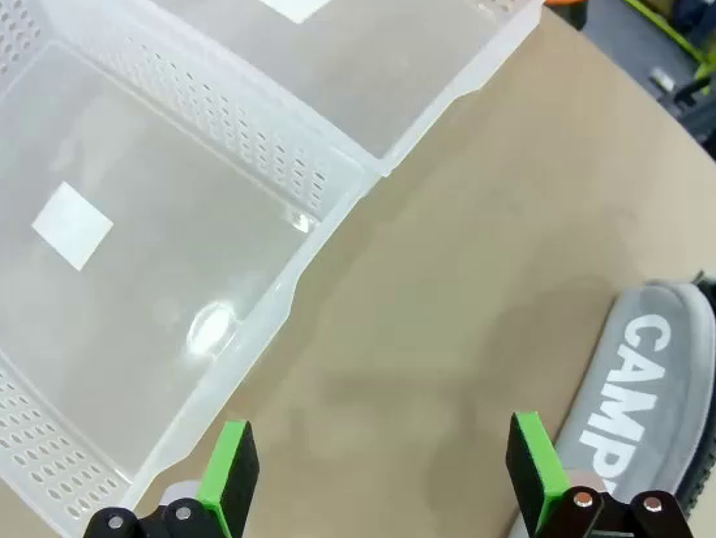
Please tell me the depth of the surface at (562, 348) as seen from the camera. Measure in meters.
about 0.272 meters

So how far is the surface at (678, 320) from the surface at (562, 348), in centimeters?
about 7.7 centimeters

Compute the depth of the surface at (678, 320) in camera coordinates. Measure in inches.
about 8.5 inches

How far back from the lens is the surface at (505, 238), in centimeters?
about 28.1 centimeters

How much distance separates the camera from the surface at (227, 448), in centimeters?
about 11.7 centimeters

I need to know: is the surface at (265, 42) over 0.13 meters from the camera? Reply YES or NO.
YES

